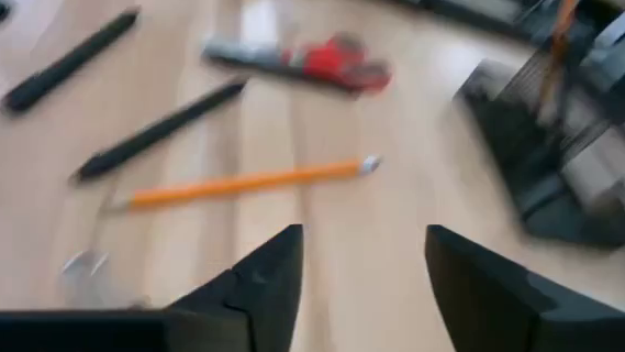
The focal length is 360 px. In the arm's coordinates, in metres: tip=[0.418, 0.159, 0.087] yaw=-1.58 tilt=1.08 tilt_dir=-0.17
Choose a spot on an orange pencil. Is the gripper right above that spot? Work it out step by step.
Orange pencil: at (565, 12)
Where the gripper would land: (291, 336)
Gap right in the image ≈ 0.236 m
Gap up in the image ≈ 0.304 m
Image right, in the arm's axes = (cos(yaw), sin(yaw)) = (cos(-1.58), sin(-1.58)) = (-0.009, -1.000)
Image up, in the arm's axes = (-sin(yaw), cos(yaw)) = (1.000, -0.009)
Move = gap right × image right + gap up × image up = 0.236 × (-0.009, -1.000) + 0.304 × (1.000, -0.009) = (0.302, -0.239) m
Target = tip + move = (0.418, 0.159) + (0.302, -0.239) = (0.720, -0.080) m
Length of the move = √(0.302² + (-0.239)²) = 0.385 m
Lined up (within 0.02 m)? 0.385 ≥ 0.02, so no
